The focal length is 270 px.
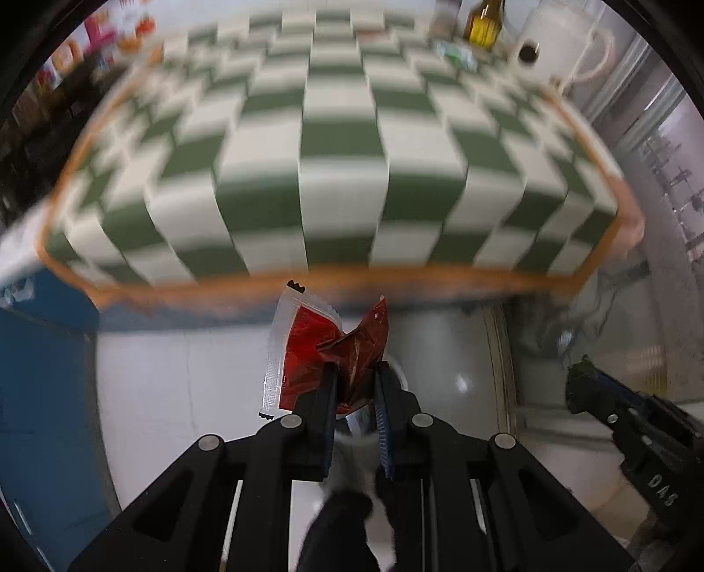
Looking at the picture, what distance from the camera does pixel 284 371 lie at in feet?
0.416

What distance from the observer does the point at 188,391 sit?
84.8cm

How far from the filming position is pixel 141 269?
0.819 ft

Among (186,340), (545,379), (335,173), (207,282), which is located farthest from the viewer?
(186,340)

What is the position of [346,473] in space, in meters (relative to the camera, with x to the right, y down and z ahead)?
(-0.022, 0.578, 0.771)

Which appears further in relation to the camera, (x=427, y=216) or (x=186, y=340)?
(x=186, y=340)

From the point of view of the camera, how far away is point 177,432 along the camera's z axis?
797 mm

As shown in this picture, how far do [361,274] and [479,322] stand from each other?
815 mm

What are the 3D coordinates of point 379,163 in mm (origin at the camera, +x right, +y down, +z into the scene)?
(21, -107, 192)

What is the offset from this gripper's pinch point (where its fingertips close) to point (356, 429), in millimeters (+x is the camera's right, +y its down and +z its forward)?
(7, 288, 493)

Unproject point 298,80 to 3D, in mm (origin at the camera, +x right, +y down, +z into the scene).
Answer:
(-61, -246, 222)

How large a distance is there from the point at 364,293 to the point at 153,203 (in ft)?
0.985

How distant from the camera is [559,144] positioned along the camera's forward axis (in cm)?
24.0

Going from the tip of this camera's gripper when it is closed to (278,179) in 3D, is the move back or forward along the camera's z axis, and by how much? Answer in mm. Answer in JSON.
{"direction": "forward", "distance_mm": 55}

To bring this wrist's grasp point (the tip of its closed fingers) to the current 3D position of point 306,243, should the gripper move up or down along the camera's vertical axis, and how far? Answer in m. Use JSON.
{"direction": "up", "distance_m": 0.092}

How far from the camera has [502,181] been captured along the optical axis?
207mm

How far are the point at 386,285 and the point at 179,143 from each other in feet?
1.016

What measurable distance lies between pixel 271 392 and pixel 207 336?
0.938 m

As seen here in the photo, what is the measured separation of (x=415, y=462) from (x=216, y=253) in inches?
10.43

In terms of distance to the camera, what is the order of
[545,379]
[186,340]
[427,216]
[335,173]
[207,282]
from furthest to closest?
[186,340] > [545,379] > [207,282] > [427,216] > [335,173]

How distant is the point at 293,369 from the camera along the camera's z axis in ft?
0.412

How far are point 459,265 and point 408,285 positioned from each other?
78mm

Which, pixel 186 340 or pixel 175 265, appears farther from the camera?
pixel 186 340

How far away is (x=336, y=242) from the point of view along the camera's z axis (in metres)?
0.270

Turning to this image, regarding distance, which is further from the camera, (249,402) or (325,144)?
(249,402)

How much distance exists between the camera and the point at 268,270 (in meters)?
0.303

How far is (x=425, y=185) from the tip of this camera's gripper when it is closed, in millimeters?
163
